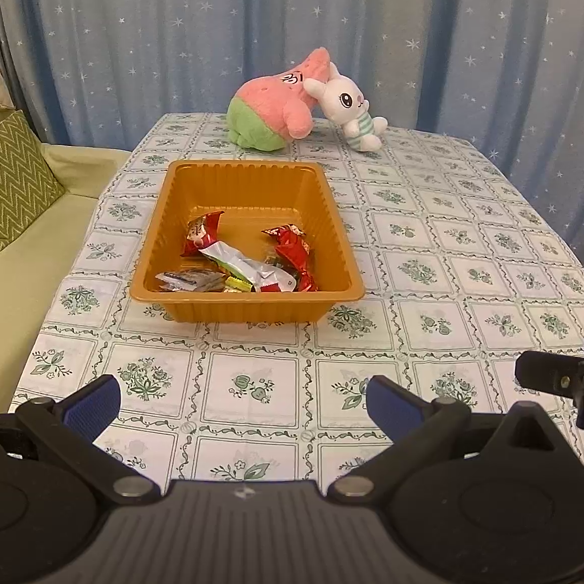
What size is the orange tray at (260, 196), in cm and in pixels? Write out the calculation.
Real span: about 21.4 cm
Edges: (145, 240), (348, 242)
Apparent span = sqrt((348 - 145)^2 + (242 - 240)^2) = 203 px
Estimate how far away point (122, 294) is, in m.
0.413
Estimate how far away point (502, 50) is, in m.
0.632
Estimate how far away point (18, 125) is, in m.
1.039
